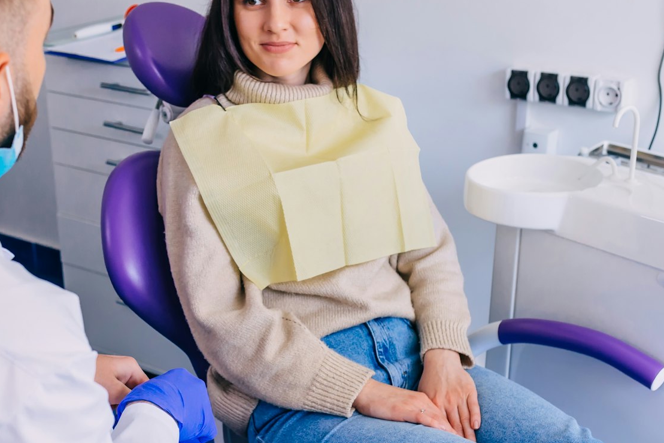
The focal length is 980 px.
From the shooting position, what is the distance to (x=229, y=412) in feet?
4.83

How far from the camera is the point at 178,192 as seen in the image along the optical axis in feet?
4.83

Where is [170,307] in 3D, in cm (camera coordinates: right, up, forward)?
(-25, -13, 152)

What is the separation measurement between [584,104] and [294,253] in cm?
85

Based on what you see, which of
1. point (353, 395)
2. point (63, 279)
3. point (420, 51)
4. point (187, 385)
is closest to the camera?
point (187, 385)

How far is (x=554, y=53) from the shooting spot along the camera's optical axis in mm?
2098

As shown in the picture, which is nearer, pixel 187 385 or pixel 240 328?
pixel 187 385

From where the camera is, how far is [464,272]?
236cm

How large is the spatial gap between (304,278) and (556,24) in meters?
0.90

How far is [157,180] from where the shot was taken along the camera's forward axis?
1.54 meters

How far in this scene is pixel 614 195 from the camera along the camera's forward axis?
5.57 ft

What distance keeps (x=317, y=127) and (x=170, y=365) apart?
1097 millimetres

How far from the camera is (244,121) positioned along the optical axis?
1.55 m

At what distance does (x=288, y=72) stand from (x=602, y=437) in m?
0.86

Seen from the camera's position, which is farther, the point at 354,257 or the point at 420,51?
the point at 420,51

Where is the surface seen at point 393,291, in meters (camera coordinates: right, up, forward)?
(0.10, -0.12, 1.64)

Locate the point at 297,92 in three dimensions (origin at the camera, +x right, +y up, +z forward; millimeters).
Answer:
(-56, 208, 1609)

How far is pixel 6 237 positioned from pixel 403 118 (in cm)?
204

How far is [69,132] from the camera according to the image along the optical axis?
2429 millimetres

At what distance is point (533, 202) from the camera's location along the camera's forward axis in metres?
1.70

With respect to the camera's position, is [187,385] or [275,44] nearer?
[187,385]

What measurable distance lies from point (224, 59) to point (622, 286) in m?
0.76

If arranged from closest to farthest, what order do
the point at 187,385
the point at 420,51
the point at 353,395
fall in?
the point at 187,385 → the point at 353,395 → the point at 420,51
